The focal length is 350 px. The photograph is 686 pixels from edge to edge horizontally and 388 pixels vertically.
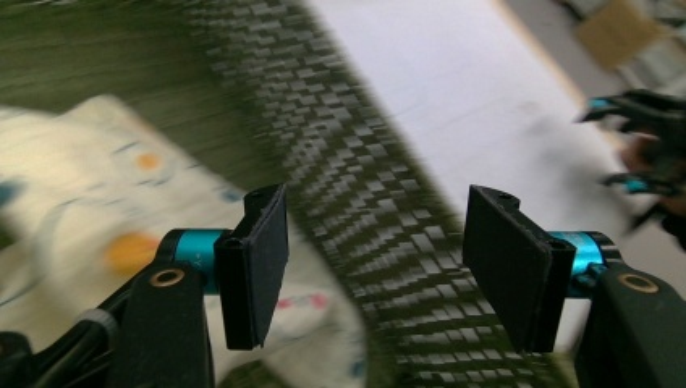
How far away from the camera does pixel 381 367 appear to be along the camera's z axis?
237 mm

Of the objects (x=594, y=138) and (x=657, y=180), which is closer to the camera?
(x=657, y=180)

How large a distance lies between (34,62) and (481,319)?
12.20 inches

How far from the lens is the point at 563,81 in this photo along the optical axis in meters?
0.62

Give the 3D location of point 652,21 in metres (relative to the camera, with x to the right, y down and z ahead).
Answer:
(2.298, -1.281, 2.594)

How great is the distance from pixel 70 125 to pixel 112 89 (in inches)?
2.09

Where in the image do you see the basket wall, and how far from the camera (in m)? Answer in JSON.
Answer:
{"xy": [364, 219], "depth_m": 0.212}

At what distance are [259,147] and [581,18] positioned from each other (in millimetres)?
3901

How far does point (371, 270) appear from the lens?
0.23 meters

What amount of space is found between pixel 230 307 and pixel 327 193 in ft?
0.52

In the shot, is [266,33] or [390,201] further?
[266,33]

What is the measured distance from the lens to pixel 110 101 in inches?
9.09

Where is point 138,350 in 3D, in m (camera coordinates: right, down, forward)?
(-0.030, 0.023, 0.051)

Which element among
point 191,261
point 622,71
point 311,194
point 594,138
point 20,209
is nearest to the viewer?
point 191,261

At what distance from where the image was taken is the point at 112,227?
179 millimetres

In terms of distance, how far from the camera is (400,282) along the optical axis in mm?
211

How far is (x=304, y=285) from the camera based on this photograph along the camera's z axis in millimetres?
232

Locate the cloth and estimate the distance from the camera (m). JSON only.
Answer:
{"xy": [99, 235], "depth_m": 0.174}

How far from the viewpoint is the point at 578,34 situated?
287.6 centimetres
